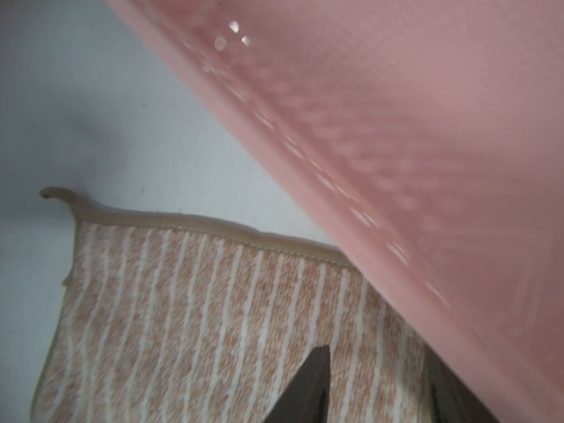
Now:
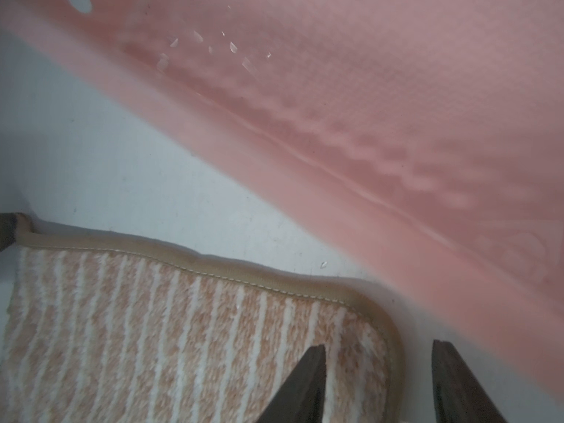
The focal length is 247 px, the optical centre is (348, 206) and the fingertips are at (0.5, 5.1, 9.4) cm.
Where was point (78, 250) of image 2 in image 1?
[145, 226]
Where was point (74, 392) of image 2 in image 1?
[137, 354]
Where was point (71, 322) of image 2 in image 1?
[133, 291]
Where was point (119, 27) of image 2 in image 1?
[195, 11]
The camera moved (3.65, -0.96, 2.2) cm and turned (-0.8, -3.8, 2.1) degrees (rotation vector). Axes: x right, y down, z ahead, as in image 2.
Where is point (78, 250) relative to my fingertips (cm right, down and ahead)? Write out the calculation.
Match in image 1: (145, 226)
Lens distortion: small
Corrected for the turn = (145, 226) rotated by (0.8, 3.8, -2.1) degrees = (172, 228)
Shift in x = 172 - 78 = 94 px
Pixels from centre = 172 - 348 = -176 px
Depth = (focal length * move right - pixels from centre * move ahead) / shift = (247 * 3.65 - (-176) * 2.2) / 94 = (901.55 - (-387.2)) / 94 = 1288.75 / 94 = 13.7 cm
Right of the camera ~ -15.0 cm
Down from the camera ~ 2.2 cm
From the fingertips = (right, down, depth) - fingertips = (-15.0, 2.2, 13.7) - (0.5, 5.1, 9.4) = (-15.5, -2.9, 4.3) cm
Between the fingers? no
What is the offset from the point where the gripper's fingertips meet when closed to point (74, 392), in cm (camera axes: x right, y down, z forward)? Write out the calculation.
Match in image 1: (137, 354)
Lens distortion: small
Corrected for the turn = (137, 354) rotated by (0.8, 3.8, -2.1) degrees = (170, 349)
Shift in x = 170 - 74 = 96 px
Pixels from centre = 170 - 348 = -178 px
Depth = (focal length * move right - pixels from centre * move ahead) / shift = (247 * 3.65 - (-178) * 2.2) / 96 = (901.55 - (-391.6)) / 96 = 1293.15 / 96 = 13.5 cm
Right of the camera ~ -15.0 cm
Down from the camera ~ 9.5 cm
From the fingertips = (right, down, depth) - fingertips = (-15.0, 9.5, 13.5) - (0.5, 5.1, 9.4) = (-15.5, 4.4, 4.1) cm
Between the fingers? no
